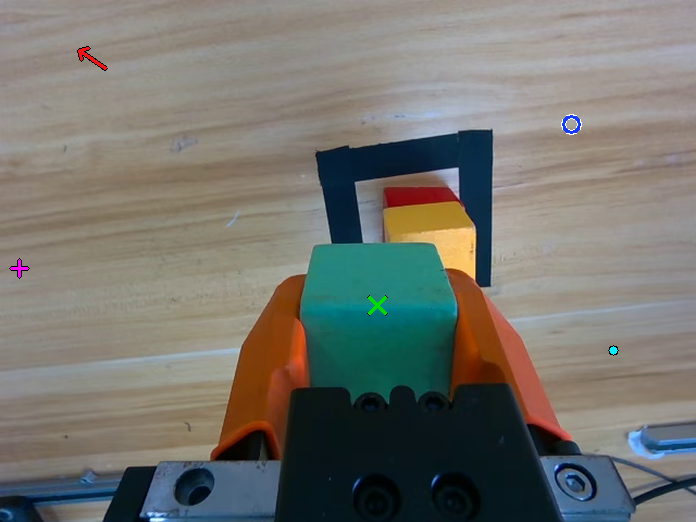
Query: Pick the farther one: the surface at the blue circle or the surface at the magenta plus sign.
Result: The surface at the magenta plus sign is the more distant one.
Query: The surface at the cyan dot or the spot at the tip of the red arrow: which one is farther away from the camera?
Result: The surface at the cyan dot is more distant.
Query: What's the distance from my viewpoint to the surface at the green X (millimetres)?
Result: It's about 108mm away.
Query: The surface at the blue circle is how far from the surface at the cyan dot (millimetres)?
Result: 169mm or so.
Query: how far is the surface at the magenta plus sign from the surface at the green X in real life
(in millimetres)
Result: Around 290mm.
